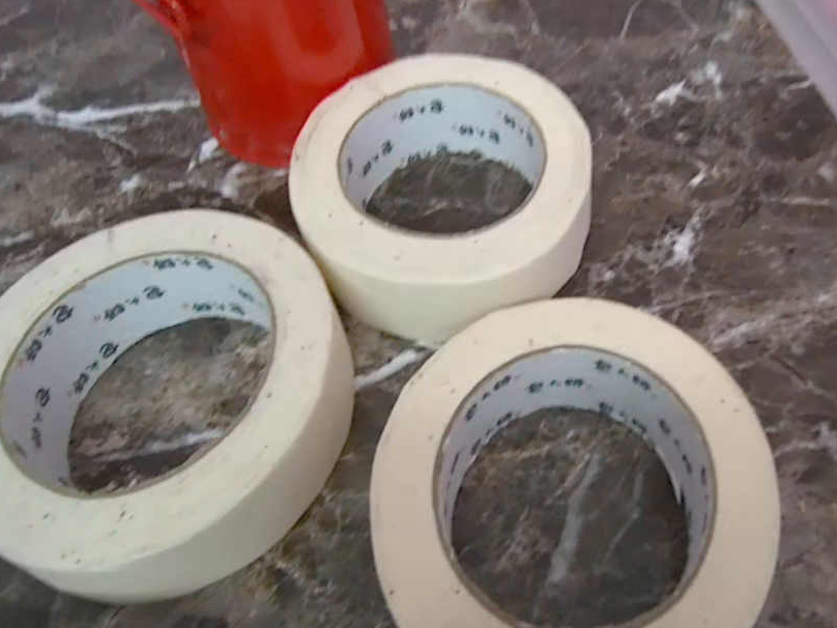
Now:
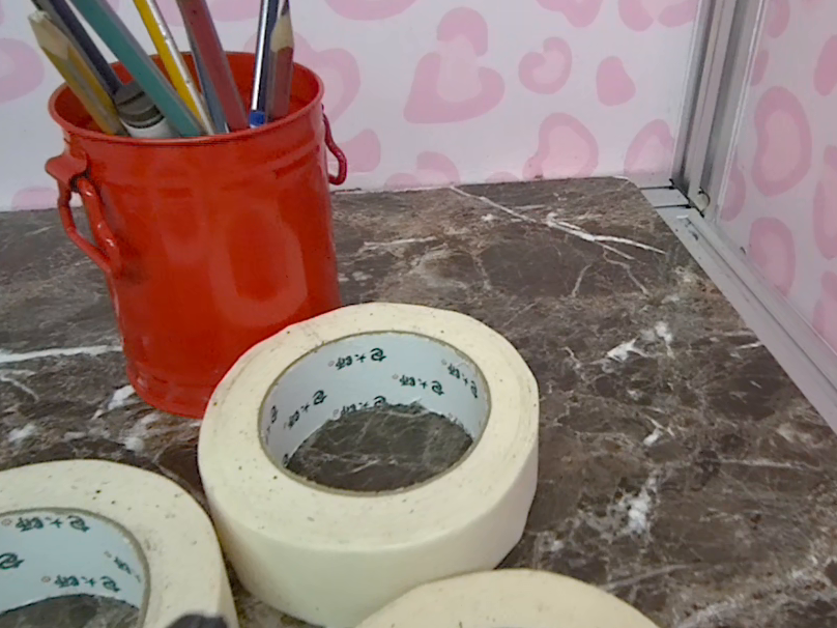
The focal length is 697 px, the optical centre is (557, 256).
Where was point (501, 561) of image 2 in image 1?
[561, 288]
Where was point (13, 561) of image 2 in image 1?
[157, 292]
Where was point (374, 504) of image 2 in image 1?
[449, 244]
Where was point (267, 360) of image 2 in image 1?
[337, 115]
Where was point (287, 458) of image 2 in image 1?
[366, 203]
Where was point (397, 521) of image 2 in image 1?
[471, 259]
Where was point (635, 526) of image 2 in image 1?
[679, 259]
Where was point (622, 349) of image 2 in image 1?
[670, 92]
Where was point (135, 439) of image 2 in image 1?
[229, 188]
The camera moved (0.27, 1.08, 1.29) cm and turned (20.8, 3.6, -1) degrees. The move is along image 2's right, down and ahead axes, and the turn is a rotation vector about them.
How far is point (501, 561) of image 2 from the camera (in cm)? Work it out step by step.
Same point in image 1: (561, 288)
Lens distortion: small, but non-square pixels can throw off triangulation
Estimated depth ≈ 24.3 cm
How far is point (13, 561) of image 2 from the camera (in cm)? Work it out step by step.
Same point in image 1: (157, 292)
Lens distortion: small, but non-square pixels can throw off triangulation
Estimated depth ≈ 20.8 cm
